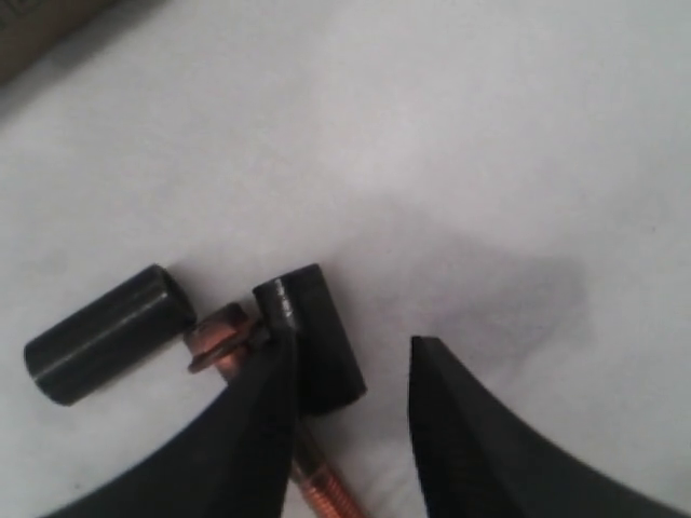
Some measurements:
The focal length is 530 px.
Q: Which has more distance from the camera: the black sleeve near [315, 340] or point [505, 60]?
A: point [505, 60]
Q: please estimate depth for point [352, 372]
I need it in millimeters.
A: 123
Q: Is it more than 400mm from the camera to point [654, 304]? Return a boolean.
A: False
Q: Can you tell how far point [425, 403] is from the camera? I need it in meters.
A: 0.101
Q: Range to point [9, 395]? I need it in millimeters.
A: 127
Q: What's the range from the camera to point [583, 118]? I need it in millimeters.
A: 147
